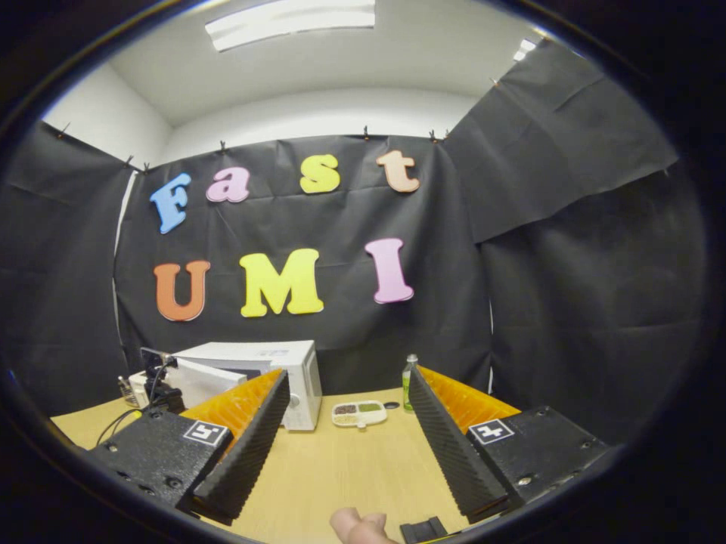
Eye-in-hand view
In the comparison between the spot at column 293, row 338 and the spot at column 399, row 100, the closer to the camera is the spot at column 293, row 338.
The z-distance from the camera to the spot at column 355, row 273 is 100cm.
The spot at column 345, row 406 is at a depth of 67cm.
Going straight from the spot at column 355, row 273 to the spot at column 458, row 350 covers 59cm.
